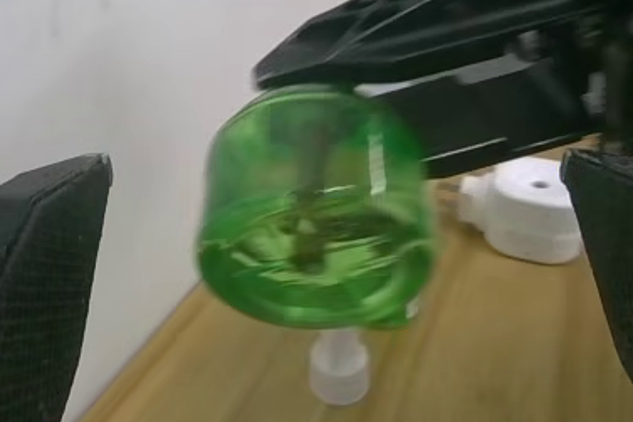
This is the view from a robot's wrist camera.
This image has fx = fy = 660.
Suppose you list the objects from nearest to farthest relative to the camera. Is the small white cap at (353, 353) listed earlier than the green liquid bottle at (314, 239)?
No.
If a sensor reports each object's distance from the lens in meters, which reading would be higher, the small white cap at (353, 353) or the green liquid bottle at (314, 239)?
The small white cap.
